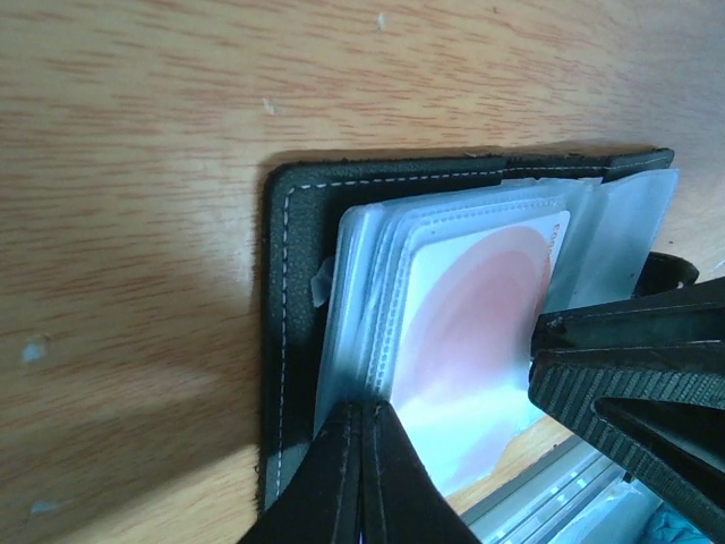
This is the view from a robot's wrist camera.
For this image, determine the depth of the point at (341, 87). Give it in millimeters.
around 71 mm
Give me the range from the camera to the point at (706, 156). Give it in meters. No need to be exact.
around 0.19 m
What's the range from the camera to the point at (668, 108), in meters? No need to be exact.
around 0.15 m
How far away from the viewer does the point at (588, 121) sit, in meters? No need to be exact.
around 0.12 m
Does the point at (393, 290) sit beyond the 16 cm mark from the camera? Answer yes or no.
no
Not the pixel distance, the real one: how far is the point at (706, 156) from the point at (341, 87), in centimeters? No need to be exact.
around 20 cm
